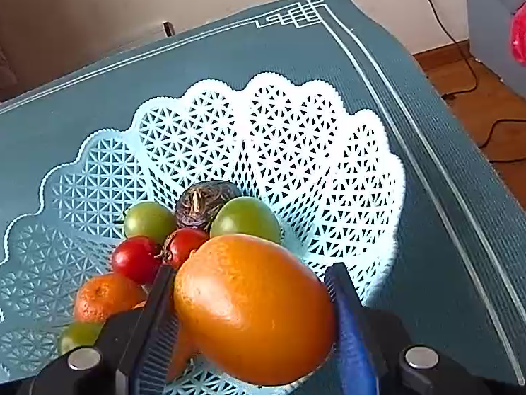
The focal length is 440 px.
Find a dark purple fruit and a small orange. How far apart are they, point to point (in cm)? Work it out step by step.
Dark purple fruit: at (195, 209), depth ≈ 23.4 cm
Small orange: at (254, 308), depth ≈ 9.4 cm
Gap across the image ≈ 3.2 cm
Depth gap = 23.4 - 9.4 = 14.0 cm
Total distance = √(gap across the image² + depth gap²) = √(3.2² + 14.0²) = 14.4 cm
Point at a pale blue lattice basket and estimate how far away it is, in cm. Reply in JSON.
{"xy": [290, 146], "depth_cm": 24.9}
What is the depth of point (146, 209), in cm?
24.7
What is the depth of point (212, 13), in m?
1.41
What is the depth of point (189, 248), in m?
0.21
